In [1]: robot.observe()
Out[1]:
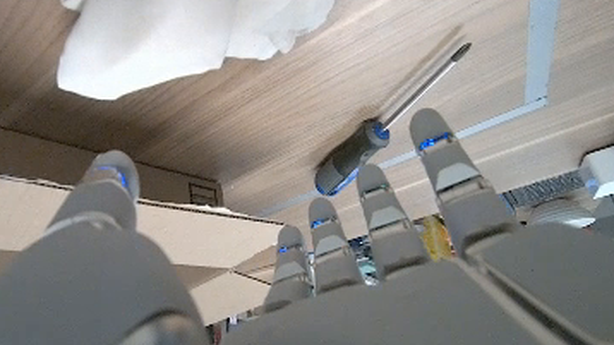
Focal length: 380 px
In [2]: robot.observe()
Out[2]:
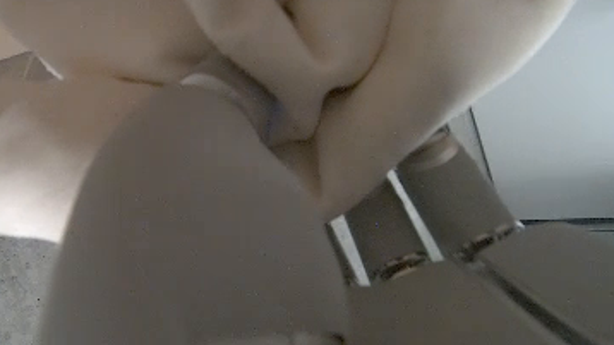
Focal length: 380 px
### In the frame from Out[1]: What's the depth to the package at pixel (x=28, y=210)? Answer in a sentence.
The image puts the package at pixel (x=28, y=210) at a depth of 209 millimetres.

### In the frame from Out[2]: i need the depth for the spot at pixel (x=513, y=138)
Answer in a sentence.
The spot at pixel (x=513, y=138) sits 2279 millimetres from the camera.

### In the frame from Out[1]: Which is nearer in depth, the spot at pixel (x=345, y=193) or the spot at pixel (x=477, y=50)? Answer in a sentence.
Measured from the camera, the closer of the spot at pixel (x=345, y=193) and the spot at pixel (x=477, y=50) is the spot at pixel (x=477, y=50).

